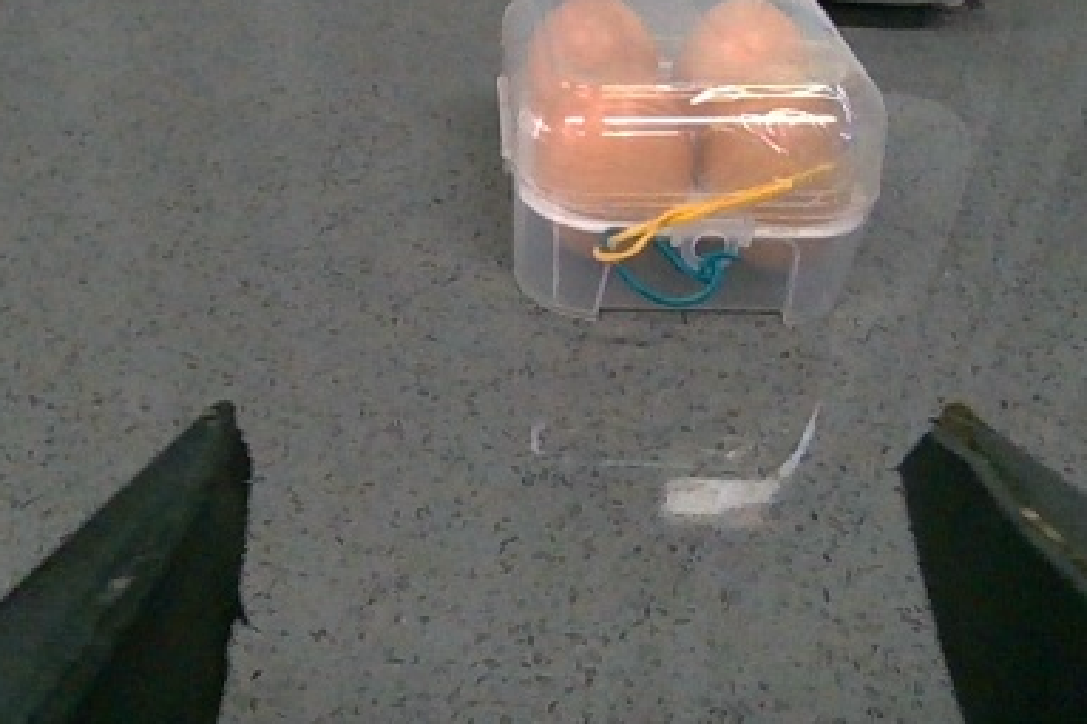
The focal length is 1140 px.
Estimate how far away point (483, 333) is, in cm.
30.9
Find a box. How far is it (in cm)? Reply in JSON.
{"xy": [691, 117], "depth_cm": 29.3}
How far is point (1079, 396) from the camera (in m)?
0.30
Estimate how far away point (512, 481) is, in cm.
26.4
